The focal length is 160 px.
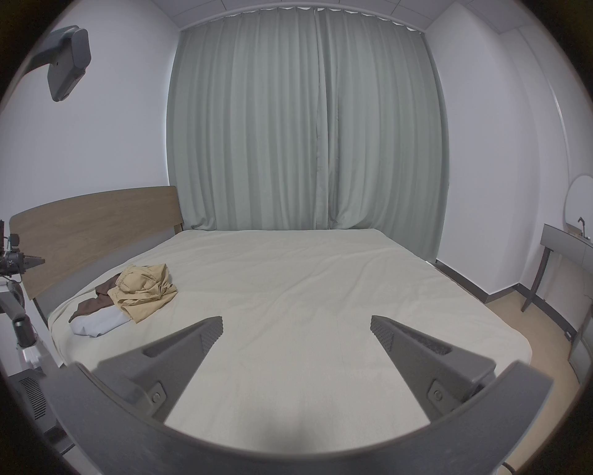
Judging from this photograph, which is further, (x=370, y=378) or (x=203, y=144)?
(x=203, y=144)

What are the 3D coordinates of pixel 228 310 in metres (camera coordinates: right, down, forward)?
(-0.226, 0.240, 0.483)

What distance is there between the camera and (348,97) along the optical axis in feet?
3.467

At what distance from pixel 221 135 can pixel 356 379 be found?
176.2 cm

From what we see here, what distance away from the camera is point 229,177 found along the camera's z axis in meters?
1.352

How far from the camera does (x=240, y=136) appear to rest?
4.034ft

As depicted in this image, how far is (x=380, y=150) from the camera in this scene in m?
1.195

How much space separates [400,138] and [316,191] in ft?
3.042

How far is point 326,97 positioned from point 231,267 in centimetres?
148.1

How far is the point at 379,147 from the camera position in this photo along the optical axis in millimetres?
1187

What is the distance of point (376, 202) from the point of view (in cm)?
134.6

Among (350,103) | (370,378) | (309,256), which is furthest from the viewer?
(350,103)

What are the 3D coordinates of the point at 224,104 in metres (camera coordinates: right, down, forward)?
(-0.657, -1.218, 1.133)

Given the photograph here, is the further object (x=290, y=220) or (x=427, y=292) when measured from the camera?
(x=290, y=220)

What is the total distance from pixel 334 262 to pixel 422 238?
49.49 inches

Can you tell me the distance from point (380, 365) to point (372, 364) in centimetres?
1.9

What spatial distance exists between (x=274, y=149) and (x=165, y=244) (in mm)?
1212

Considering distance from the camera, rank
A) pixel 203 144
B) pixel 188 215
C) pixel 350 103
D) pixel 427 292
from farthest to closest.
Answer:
1. pixel 188 215
2. pixel 203 144
3. pixel 350 103
4. pixel 427 292

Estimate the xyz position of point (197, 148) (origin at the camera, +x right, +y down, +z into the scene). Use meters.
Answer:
(-0.919, -0.833, 1.235)

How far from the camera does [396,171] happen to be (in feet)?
4.039

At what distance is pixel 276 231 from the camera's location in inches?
55.56

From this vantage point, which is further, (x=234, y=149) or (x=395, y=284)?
(x=234, y=149)

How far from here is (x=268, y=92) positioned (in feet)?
3.619
